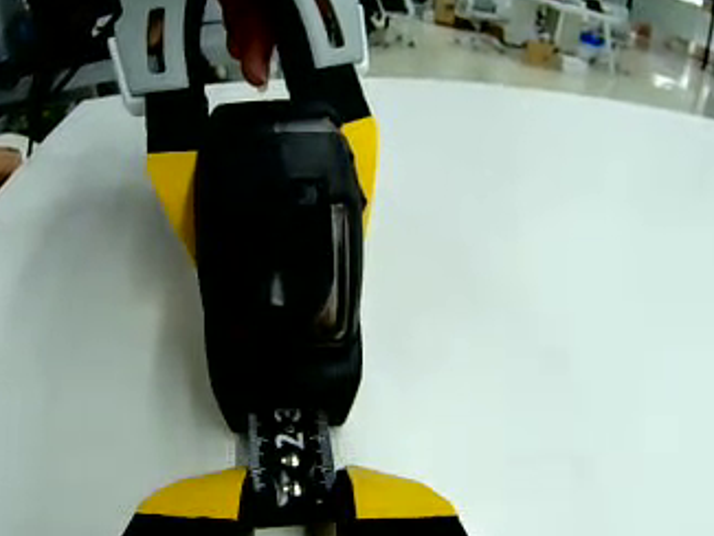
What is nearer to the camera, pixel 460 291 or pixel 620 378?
pixel 620 378

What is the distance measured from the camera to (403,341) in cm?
18.7

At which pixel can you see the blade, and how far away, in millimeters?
[288, 453], 128 millimeters

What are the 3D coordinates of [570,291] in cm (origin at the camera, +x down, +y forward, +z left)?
(1.3, 21.6, -10.7)

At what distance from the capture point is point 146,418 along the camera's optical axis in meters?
0.15

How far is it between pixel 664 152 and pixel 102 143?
541 millimetres

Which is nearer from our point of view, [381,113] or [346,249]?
[346,249]

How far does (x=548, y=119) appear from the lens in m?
0.43

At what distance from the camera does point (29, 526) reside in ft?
0.34

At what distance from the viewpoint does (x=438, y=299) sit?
209 millimetres

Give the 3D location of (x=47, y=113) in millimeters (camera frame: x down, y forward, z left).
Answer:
(-387, 943, 778)

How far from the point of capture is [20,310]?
17.9 centimetres

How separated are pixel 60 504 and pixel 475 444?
138 millimetres

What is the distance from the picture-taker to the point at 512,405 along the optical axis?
0.531 ft

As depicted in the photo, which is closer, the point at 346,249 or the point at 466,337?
the point at 346,249

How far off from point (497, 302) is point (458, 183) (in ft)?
0.38

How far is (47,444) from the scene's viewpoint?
129 mm

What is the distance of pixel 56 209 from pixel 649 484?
342mm
